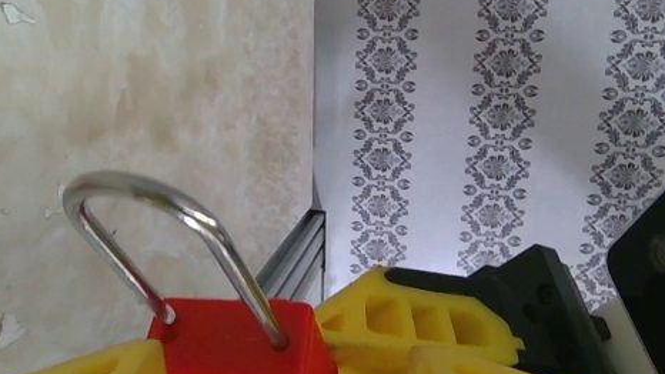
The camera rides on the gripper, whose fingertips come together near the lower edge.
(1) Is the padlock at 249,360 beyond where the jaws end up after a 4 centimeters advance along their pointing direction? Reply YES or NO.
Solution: NO
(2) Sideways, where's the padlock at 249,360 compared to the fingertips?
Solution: 0.8 centimeters to the left
